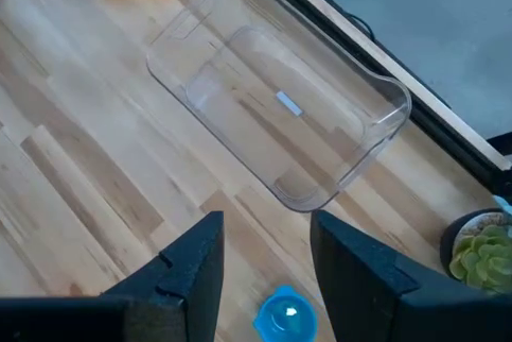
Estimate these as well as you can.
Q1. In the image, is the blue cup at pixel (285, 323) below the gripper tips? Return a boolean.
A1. True

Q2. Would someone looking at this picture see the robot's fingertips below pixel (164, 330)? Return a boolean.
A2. False

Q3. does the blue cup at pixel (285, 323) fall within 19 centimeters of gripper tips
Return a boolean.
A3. False

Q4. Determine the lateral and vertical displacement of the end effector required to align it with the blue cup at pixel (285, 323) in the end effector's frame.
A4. Right: 4.4 centimeters, then down: 25.9 centimeters

